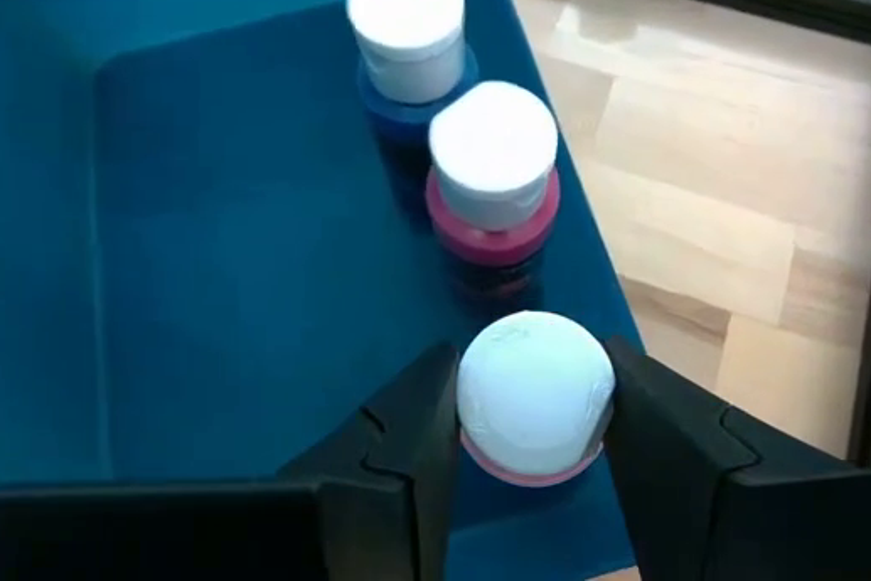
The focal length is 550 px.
The width of the cap near [496, 128] is 2.5 centimeters.
Seen from the camera, the cap near [496, 128] lies at a depth of 11.4 centimeters.
